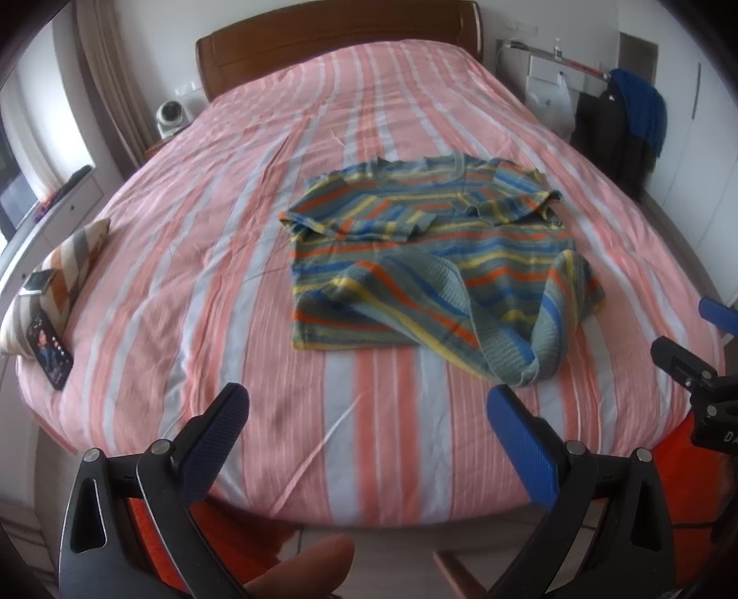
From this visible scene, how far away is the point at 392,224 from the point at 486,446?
263mm

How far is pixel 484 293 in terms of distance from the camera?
0.887 ft

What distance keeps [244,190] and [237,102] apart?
4.136 feet

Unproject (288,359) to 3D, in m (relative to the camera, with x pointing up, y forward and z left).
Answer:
(-0.052, 0.270, 0.077)

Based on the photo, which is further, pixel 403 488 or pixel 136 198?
pixel 136 198

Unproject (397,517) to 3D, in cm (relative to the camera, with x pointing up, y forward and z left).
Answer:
(-19.5, 20.8, -2.7)

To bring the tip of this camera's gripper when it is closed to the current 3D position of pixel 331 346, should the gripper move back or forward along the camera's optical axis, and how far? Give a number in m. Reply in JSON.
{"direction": "forward", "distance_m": 0.132}

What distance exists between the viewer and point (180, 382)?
0.856 feet

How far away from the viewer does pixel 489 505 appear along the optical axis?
0.194m

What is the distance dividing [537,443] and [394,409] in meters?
0.177

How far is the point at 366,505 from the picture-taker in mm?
210

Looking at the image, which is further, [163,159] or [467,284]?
[163,159]

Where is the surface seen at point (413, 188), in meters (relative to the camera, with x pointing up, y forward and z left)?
(0.186, 0.422, -0.072)

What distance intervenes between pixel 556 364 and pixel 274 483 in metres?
0.268

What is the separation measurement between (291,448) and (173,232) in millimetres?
446

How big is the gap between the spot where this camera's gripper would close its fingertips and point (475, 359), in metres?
0.135

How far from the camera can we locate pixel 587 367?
0.228 metres

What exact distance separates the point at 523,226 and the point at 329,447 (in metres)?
0.371

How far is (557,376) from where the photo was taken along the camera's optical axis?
229mm

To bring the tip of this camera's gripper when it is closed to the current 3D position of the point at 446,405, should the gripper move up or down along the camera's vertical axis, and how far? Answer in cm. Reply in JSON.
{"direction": "down", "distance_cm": 5.2}

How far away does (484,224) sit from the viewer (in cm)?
35.3

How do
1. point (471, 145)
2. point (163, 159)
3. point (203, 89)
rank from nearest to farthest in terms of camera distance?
point (471, 145)
point (163, 159)
point (203, 89)

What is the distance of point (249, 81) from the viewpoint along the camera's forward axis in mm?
1329

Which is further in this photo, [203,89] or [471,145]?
[203,89]

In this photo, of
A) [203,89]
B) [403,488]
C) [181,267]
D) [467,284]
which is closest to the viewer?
[403,488]

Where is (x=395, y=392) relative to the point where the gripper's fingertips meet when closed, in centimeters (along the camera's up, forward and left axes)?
(-4.1, 11.2, -2.4)

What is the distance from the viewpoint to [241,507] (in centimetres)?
21.5
